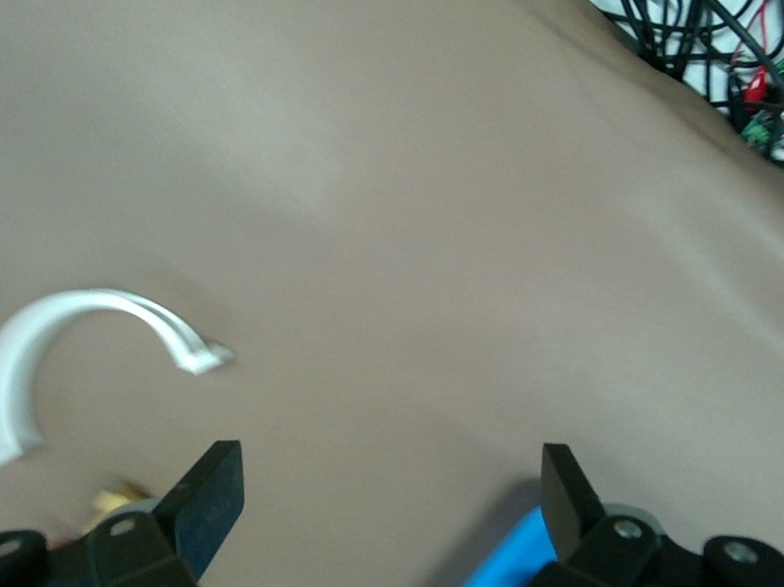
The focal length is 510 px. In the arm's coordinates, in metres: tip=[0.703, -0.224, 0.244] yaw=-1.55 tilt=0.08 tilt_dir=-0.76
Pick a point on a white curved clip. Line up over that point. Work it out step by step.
White curved clip: pixel (30, 330)
Spot straight below the gripper: (393, 345)
Gap right in the picture ~ -0.285 m
Gap up in the picture ~ 0.021 m
Picture right, in the arm's axes = (cos(yaw), sin(yaw)) = (cos(-1.55), sin(-1.55)) = (0.021, -1.000)
Picture up, in the arm's axes = (-sin(yaw), cos(yaw)) = (1.000, 0.021)
Move = gap right * picture right + gap up * picture up = -0.285 * (0.021, -1.000) + 0.021 * (1.000, 0.021) = (0.015, 0.285) m
New position = tip + move = (0.703, -0.224) + (0.015, 0.285) = (0.718, 0.061) m
Length of the move = sqrt(0.015**2 + 0.285**2) = 0.285 m
Lined up to begin with (within 0.02 m)? 0.285 >= 0.02, so no
